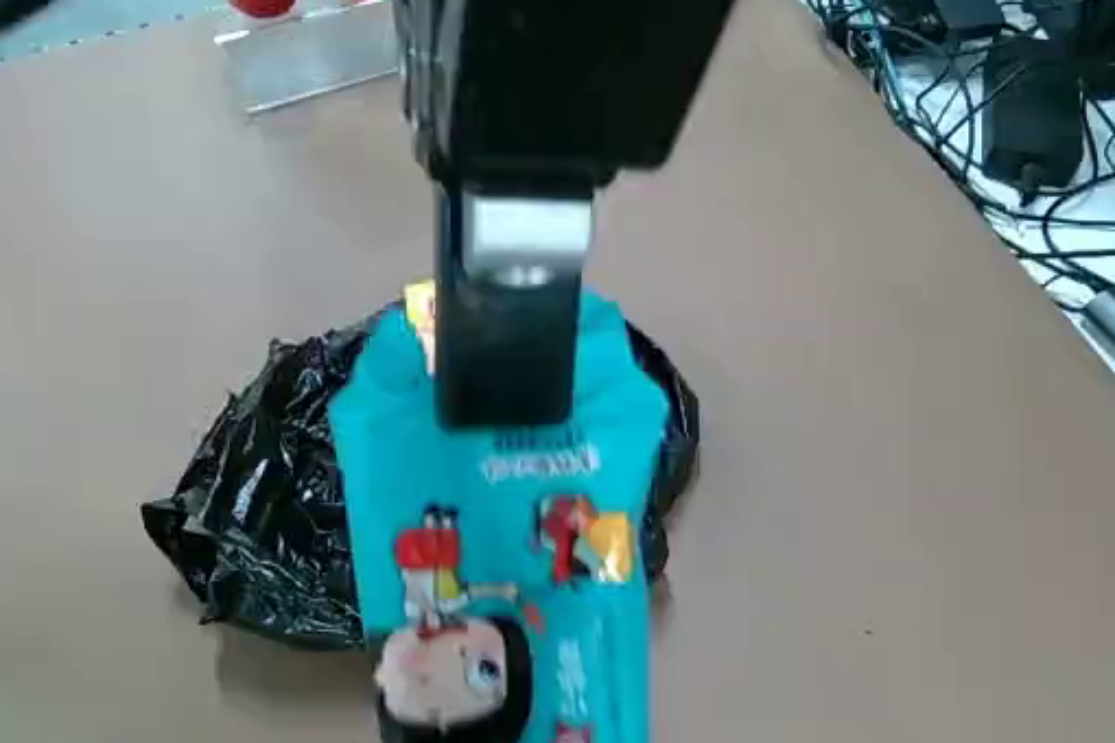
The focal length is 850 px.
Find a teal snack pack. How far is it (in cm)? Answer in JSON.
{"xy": [493, 536], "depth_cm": 14.6}
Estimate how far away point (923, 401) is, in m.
0.684
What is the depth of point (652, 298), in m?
0.744
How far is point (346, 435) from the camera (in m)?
0.152
